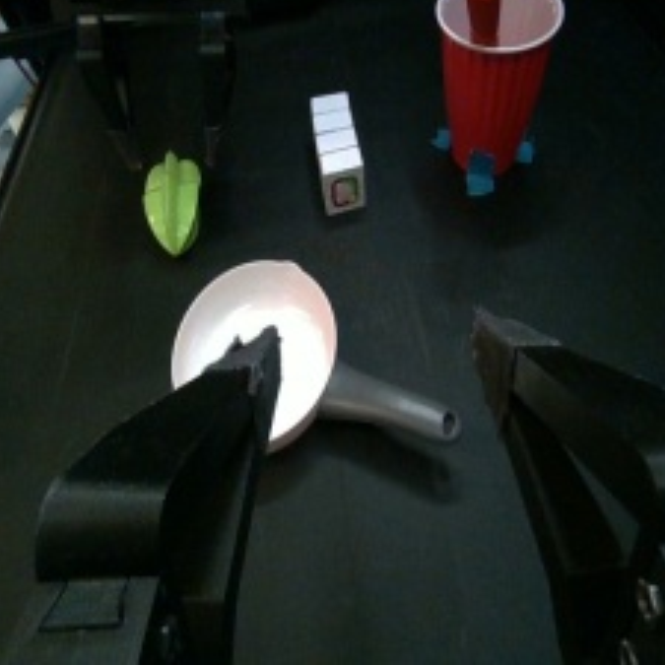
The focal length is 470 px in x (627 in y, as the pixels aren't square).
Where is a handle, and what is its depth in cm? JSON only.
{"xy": [385, 403], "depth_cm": 30.0}
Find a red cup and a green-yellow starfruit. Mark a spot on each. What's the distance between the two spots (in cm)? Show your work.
Red cup: pixel (495, 57), depth: about 34.2 cm
Green-yellow starfruit: pixel (178, 199), depth: about 41.1 cm
Gap across the image: about 26.8 cm
Depth gap = 41.1 - 34.2 = 6.9 cm
Distance = sqrt(gap across the image^2 + depth gap^2) = sqrt(26.8^2 + 6.9^2) = 27.7 cm
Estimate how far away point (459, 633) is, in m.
0.256
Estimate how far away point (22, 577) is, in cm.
29.3
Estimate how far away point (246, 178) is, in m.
0.459
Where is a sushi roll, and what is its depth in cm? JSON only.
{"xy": [338, 152], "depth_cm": 40.7}
